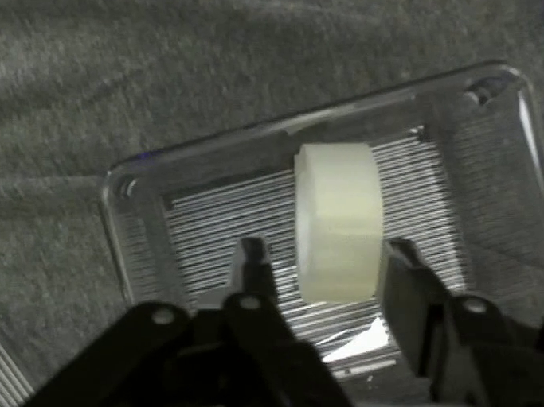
measured distance the surface at (131,40) to the tape at (339,220)	0.109 metres.
camera distance difference the surface at (0,141) vs the tape at (339,220)	0.043 metres.
range to the surface at (308,367)	0.099 metres.
